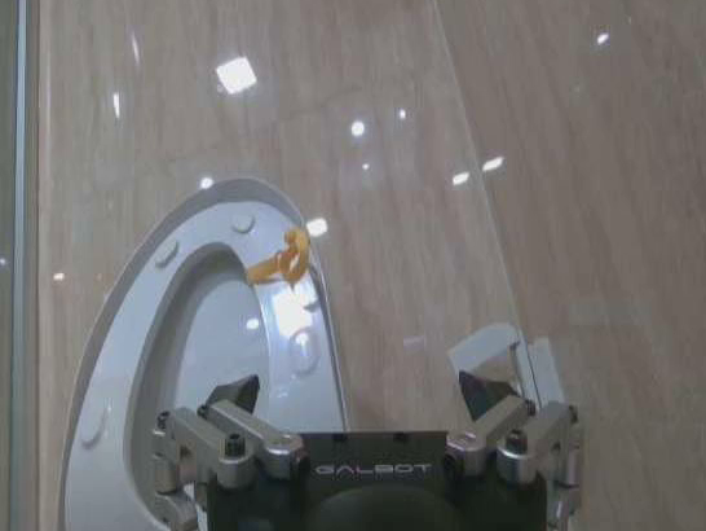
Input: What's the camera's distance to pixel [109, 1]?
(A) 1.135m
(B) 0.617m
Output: A
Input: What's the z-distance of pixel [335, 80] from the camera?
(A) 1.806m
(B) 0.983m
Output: B
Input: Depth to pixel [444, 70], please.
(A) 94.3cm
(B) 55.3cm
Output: A
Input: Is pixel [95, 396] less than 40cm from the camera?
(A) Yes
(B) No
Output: B
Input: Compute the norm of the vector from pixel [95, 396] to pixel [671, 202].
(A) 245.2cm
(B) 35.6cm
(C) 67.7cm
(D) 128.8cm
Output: C
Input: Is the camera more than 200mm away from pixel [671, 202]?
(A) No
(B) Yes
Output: B
